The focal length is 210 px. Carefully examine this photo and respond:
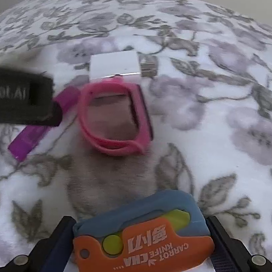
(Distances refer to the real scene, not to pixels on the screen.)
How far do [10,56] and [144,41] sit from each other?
20.1 centimetres

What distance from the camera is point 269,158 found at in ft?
0.434

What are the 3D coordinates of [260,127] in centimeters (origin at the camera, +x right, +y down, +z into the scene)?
(10.3, -1.0, 14.9)

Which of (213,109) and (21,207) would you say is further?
(213,109)

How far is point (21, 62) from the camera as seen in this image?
0.229 metres

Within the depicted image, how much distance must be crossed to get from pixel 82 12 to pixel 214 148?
340 millimetres

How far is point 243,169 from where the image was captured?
0.129m

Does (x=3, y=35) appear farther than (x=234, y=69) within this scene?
Yes

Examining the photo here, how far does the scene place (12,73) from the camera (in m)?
0.070

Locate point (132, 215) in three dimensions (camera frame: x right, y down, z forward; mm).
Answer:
(-2, 39, 95)

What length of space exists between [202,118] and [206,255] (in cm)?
10.5

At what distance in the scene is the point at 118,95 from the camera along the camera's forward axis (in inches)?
6.94

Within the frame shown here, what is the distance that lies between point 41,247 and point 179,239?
6.2 cm

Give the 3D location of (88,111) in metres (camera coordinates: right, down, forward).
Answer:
(-0.040, -0.021, 0.169)

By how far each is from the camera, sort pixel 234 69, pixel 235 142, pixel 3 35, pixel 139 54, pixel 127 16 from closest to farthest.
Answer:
pixel 235 142
pixel 234 69
pixel 139 54
pixel 127 16
pixel 3 35

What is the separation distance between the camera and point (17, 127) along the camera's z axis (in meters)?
0.166

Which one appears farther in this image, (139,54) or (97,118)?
(139,54)

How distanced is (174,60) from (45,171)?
16.2cm

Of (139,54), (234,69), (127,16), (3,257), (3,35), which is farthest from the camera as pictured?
(3,35)

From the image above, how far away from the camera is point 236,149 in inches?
5.45

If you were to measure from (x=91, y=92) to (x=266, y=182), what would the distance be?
14.5cm

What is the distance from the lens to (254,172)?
0.416ft

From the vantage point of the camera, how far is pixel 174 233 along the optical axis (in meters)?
0.085
